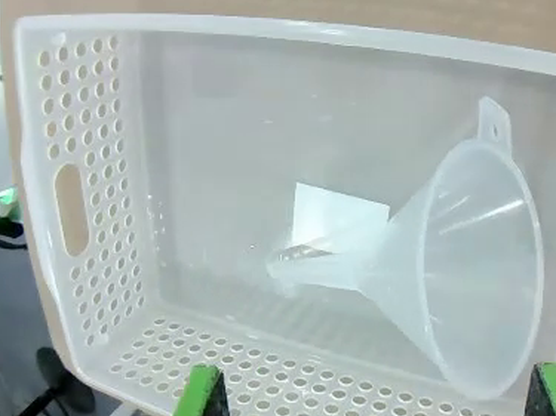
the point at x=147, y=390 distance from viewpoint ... 29.0 cm
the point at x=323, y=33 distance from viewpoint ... 16.3 cm
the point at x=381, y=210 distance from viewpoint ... 26.2 cm
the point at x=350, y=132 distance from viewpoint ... 25.4 cm
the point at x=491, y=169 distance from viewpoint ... 23.0 cm
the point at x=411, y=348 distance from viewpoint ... 28.5 cm
